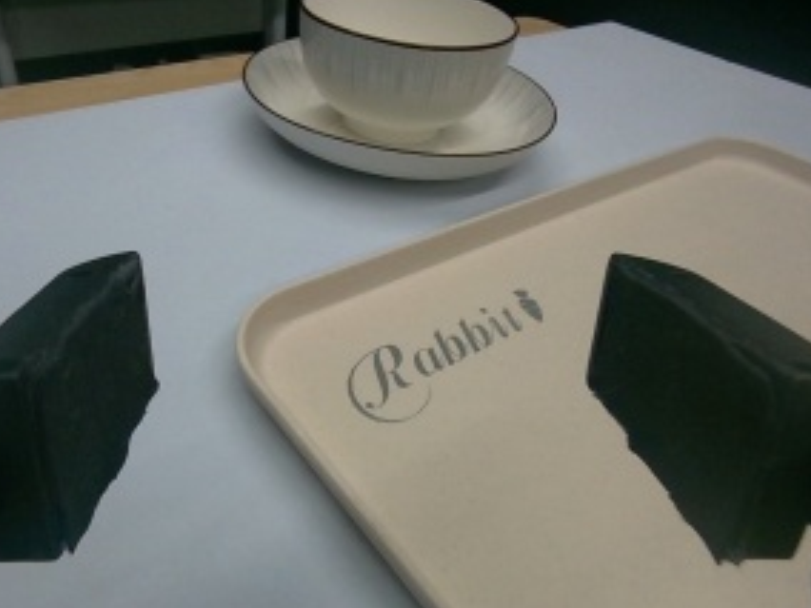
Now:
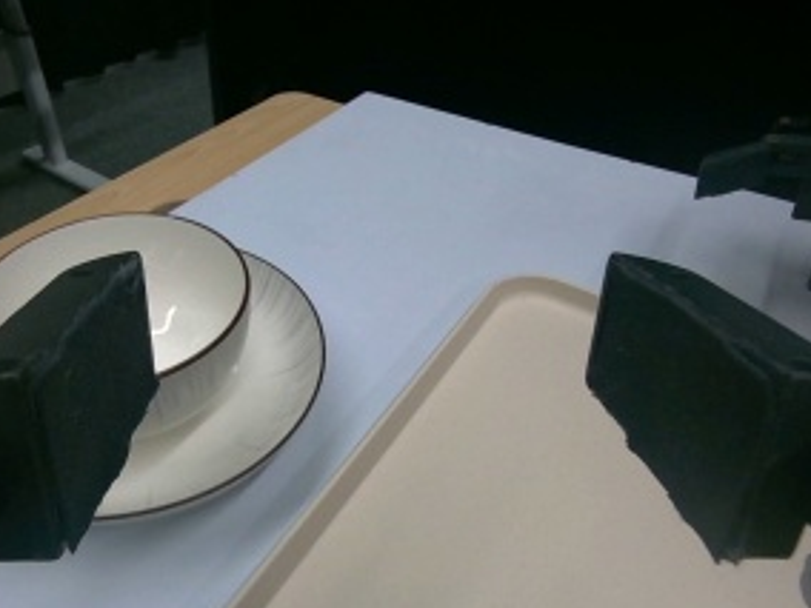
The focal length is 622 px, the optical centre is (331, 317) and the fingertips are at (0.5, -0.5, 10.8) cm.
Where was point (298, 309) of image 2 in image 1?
[537, 101]
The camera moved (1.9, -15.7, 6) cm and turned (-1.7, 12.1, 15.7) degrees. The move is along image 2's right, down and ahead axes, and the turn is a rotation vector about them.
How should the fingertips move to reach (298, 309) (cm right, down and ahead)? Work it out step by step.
Same point in image 1: (537, 101)
Lens distortion: small
Corrected for the turn = (537, 101) rotated by (1.7, -12.1, -15.7) degrees = (336, 59)
Shift in y = 59 - 309 = -250 px
Pixels from centre = 59 - 317 = -258 px
Depth = (focal length * move down - pixels from centre * move ahead) / shift = (622 * (-15.7) - (-258) * 6) / (-250) = (-9765.4 - (-1548)) / (-250) = -8217.4 / (-250) = 32.9 cm
Right of the camera = (x - centre x) * depth / focal length = (298 - 331) * 32.9 / 622 = -1.7 cm
Down from the camera = (y - centre y) * depth / focal length = (309 - 317) * 32.9 / 622 = -0.4 cm
From the fingertips = (right, down, depth) - fingertips = (-1.7, -0.4, 32.9) - (0.5, -0.5, 10.8) = (-2.2, 0.1, 22.1) cm
Between the fingers? no
